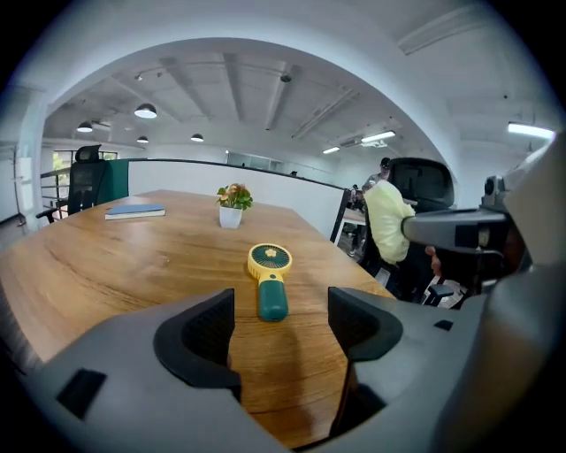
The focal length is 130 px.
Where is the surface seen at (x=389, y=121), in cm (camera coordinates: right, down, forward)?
(286.2, -277.4, 244.3)

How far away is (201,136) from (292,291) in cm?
627.6

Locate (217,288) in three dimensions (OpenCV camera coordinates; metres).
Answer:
(-0.100, 0.098, 0.183)

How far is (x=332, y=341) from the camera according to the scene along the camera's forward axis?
13.6 cm

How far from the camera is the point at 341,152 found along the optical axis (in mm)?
4914

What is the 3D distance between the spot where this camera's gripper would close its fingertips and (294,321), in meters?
0.094

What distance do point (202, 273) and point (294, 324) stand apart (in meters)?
0.168

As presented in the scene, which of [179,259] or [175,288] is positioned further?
[179,259]

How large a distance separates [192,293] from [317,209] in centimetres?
103.9

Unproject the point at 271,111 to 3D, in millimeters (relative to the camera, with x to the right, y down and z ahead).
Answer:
(-368, -3796, 3671)

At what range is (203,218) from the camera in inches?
17.31

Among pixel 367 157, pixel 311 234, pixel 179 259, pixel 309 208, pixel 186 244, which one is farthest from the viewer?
pixel 367 157

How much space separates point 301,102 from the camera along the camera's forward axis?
303.5cm

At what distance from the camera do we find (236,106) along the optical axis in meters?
3.493

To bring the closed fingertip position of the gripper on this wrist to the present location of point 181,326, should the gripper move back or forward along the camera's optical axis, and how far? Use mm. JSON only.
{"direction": "back", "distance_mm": 71}

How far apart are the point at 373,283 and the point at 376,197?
9.90 inches

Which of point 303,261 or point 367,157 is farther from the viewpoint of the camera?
point 367,157

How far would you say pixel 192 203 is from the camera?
23.72 inches

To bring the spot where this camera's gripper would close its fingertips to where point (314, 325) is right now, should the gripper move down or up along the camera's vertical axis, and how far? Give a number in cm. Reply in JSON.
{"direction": "down", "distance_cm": 8.6}

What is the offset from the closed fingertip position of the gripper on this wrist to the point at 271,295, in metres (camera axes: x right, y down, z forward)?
(-0.021, 0.040, 0.056)

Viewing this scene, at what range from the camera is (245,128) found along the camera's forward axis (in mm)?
4526

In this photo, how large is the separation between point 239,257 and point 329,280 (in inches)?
7.86

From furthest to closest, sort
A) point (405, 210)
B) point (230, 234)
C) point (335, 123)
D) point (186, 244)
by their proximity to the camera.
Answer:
point (335, 123), point (230, 234), point (186, 244), point (405, 210)

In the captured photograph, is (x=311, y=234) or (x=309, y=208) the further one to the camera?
(x=309, y=208)

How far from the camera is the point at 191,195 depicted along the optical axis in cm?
76.7

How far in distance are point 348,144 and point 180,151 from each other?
6469 millimetres

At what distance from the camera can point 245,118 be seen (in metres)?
4.258
